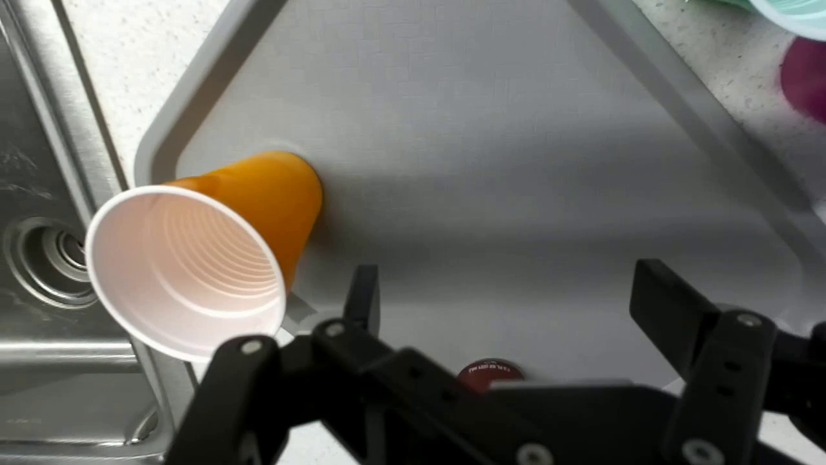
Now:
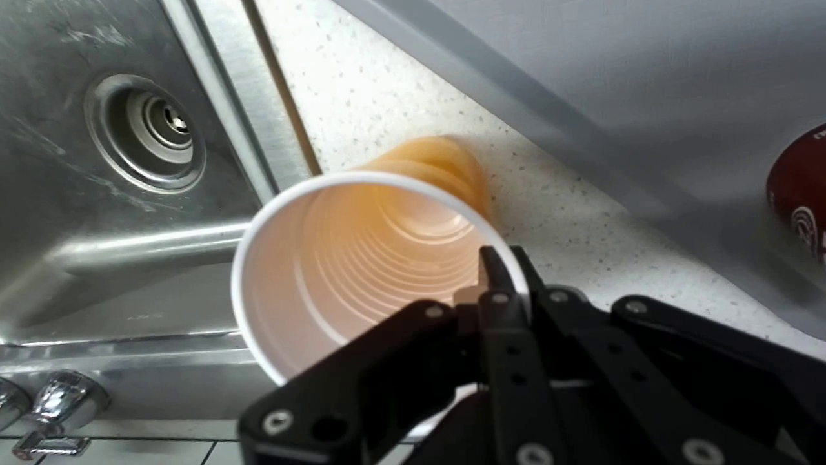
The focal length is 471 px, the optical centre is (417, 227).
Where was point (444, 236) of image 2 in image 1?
hidden
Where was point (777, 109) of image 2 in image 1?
[453, 349]
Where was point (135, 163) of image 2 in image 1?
[43, 280]
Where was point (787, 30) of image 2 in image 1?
[451, 313]
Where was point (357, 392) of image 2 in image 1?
on the gripper
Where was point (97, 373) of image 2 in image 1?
out of view
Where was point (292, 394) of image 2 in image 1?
on the gripper
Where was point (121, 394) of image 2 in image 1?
out of view
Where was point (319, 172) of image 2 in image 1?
hidden
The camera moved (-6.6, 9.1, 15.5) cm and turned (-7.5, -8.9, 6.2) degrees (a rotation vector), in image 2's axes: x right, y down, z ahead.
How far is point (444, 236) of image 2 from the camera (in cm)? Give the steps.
In image 1: hidden, so can't triangulate
Depth by eye: about 25.2 cm
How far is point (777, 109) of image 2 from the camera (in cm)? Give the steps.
In image 1: (453, 349)
Lens distortion: small
With the camera's turn undone = (453, 349) rotated by (7.5, 8.9, -6.2) degrees = (536, 279)
Parallax in x = 536 - 777 = -241 px
Pixels from centre = 536 - 417 = 119 px
Depth = (focal length * move right - pixels from centre * move ahead) / parallax = (471 * (-6.6) - 119 * 15.5) / (-241) = (-3108.6 - 1844.5) / (-241) = -4953.1 / (-241) = 20.6 cm
